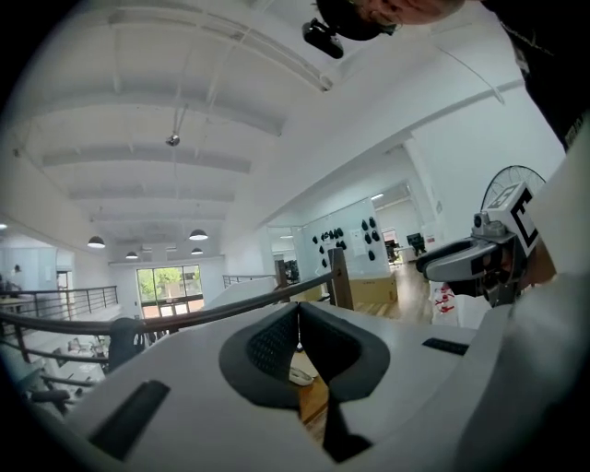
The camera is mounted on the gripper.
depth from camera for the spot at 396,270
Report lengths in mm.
Roughly 4615 millimetres
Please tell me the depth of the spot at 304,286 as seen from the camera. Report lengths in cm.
Roughly 118.6 centimetres
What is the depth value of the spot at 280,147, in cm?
Roughly 227.7 centimetres
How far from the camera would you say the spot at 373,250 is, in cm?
Roughly 298.4 centimetres
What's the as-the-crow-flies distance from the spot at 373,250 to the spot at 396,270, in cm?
Roughly 283.7 centimetres
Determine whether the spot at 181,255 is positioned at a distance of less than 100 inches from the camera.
No
